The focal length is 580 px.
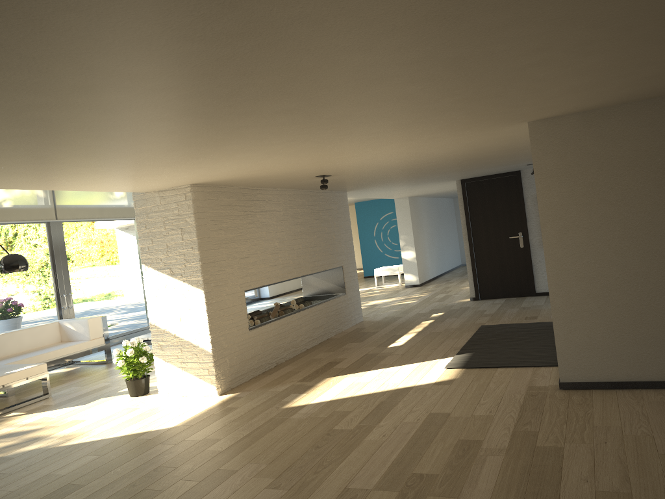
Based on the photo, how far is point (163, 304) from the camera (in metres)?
5.44

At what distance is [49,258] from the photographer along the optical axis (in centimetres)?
856

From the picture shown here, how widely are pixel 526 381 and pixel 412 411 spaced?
103cm

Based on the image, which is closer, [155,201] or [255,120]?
[255,120]

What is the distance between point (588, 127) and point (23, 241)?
7521mm

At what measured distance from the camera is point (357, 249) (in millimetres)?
20745

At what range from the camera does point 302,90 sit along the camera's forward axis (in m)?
2.48

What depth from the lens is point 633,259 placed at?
12.9ft

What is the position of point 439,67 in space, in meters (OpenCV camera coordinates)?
(0.45, -0.73, 2.40)

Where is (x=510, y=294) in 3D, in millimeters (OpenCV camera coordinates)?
(2794, 814, 9026)

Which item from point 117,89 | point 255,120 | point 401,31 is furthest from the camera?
point 255,120

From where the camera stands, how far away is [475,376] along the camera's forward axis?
482 cm

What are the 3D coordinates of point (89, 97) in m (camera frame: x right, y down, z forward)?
(-0.92, -0.55, 2.19)

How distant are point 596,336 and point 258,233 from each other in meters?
3.50

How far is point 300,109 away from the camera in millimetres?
2834

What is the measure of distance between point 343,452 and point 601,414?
1.62 m

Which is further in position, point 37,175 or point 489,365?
point 489,365

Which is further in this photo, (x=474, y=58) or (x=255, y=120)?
(x=255, y=120)

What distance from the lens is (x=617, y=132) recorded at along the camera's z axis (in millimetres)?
3923

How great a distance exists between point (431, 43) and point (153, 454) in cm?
325

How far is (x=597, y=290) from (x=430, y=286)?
325 inches

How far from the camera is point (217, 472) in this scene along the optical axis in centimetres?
345

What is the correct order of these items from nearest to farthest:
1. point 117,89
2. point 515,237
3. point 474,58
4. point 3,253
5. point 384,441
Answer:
1. point 117,89
2. point 474,58
3. point 384,441
4. point 3,253
5. point 515,237
